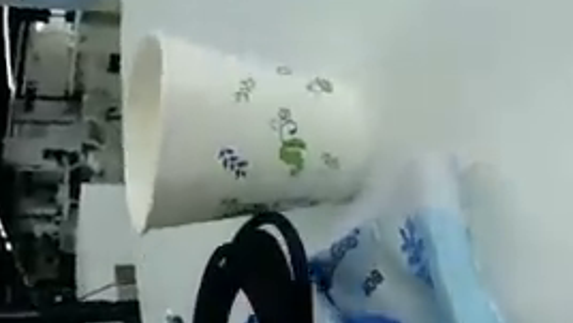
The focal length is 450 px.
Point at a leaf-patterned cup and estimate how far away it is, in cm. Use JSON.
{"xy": [246, 146], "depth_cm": 14.6}
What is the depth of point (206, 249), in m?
0.34
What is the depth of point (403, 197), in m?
0.15
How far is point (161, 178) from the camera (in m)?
0.13
